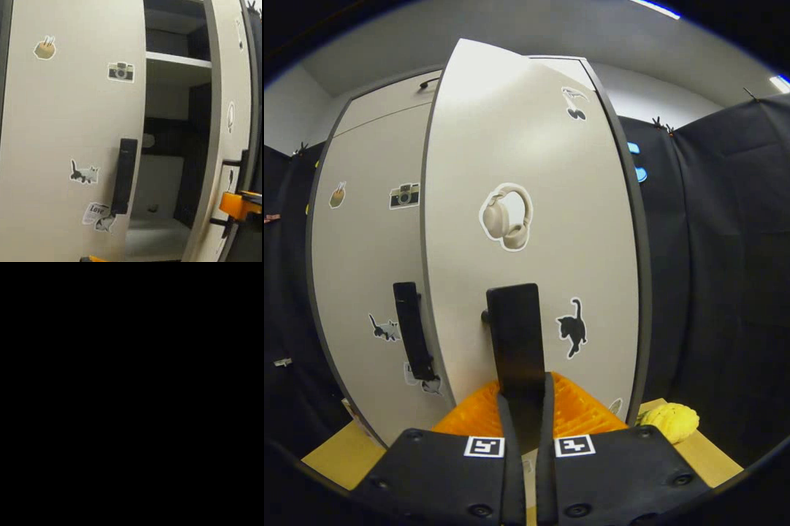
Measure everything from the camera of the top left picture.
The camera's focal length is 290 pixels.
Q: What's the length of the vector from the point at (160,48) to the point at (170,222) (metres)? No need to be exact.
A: 0.59
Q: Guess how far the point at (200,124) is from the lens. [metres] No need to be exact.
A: 0.82
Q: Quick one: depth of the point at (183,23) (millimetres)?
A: 749
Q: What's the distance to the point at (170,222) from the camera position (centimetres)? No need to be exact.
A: 84
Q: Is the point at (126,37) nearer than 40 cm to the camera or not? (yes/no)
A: No
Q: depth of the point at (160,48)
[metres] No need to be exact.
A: 0.85
